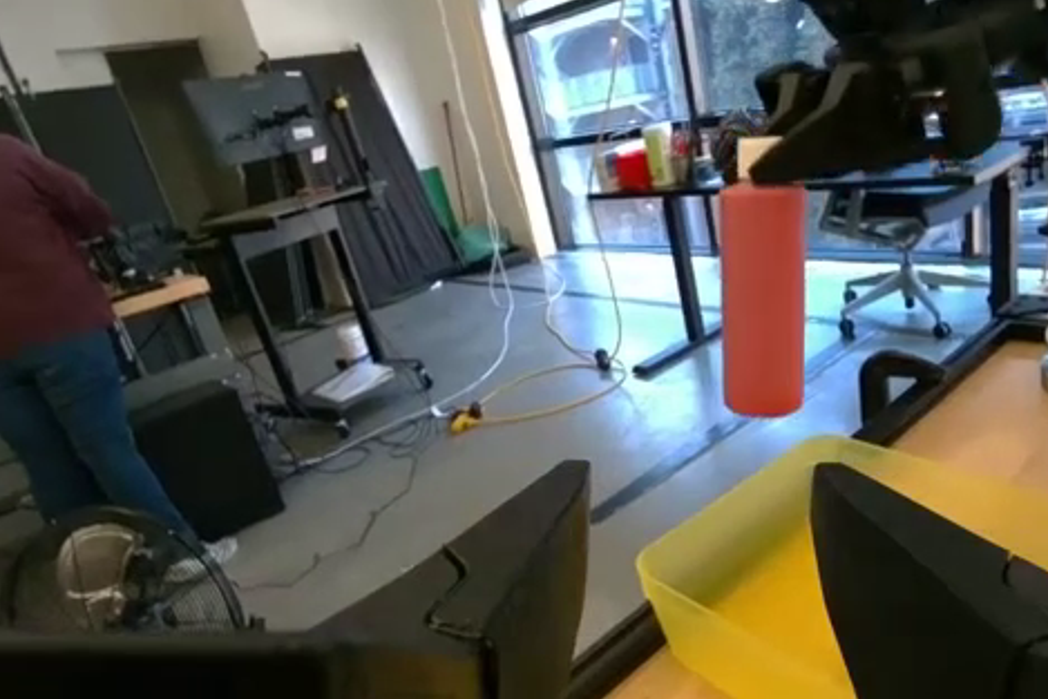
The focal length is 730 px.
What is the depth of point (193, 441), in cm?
235.4
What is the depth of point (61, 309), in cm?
201.4
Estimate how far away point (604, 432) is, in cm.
266.4
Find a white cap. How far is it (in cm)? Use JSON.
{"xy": [751, 148], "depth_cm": 40.1}
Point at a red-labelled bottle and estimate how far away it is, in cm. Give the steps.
Position in the image: (763, 211)
Opposite edges: (764, 139), (764, 416)
Apparent size = 416 - 139 = 277 px
Actual size ≈ 15.7 cm
Depth = focal length * actual size / apparent size = 730 * 15.7 / 277 = 41.4 cm
